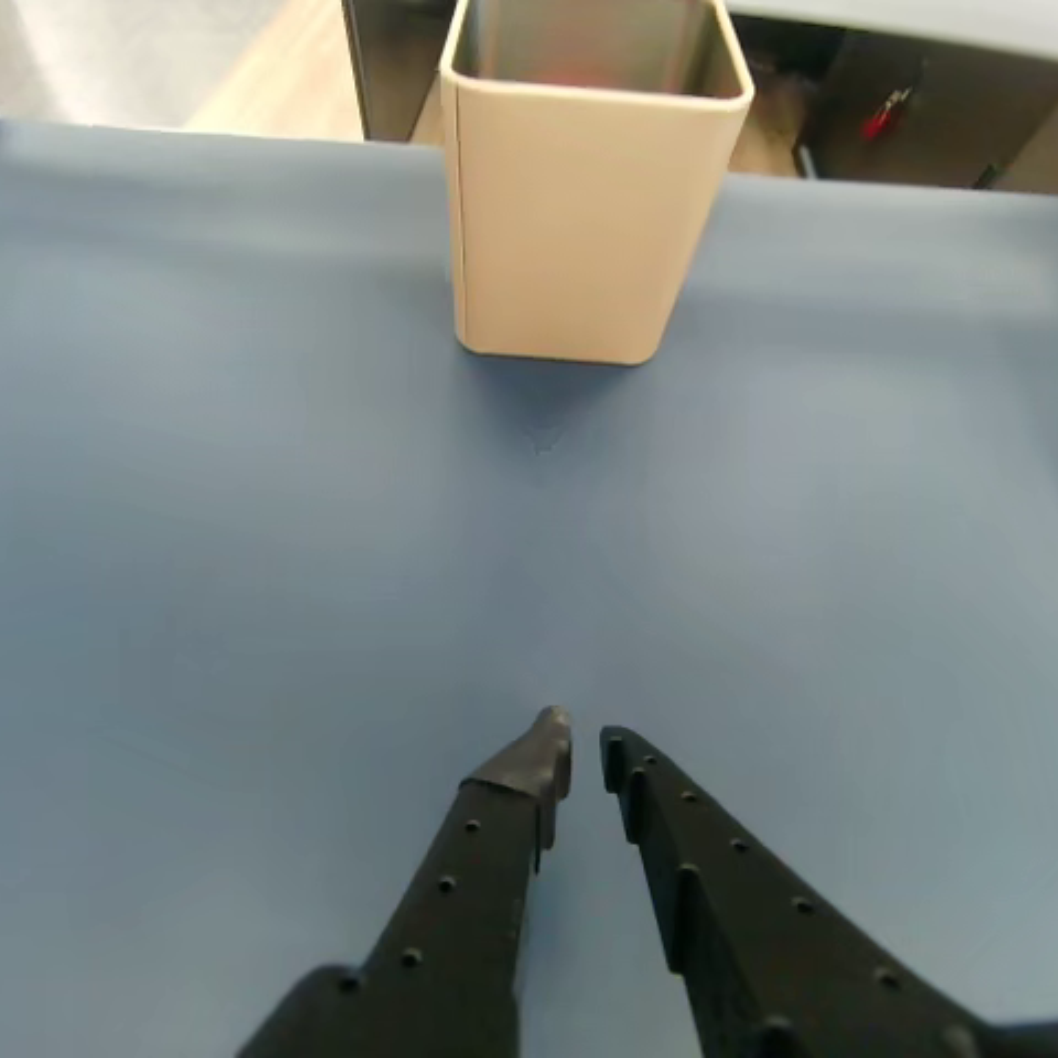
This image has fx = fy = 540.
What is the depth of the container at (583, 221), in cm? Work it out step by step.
Real span ≈ 7.4 cm
Edge pixels: (448, 182), (719, 182)
Span in the image = 719 - 448 = 271 px
Depth = focal length * real span / span in the image = 540 * 7.4 / 271 = 14.7 cm
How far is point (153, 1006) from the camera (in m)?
0.12
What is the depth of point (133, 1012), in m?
0.12
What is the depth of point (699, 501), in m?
0.18
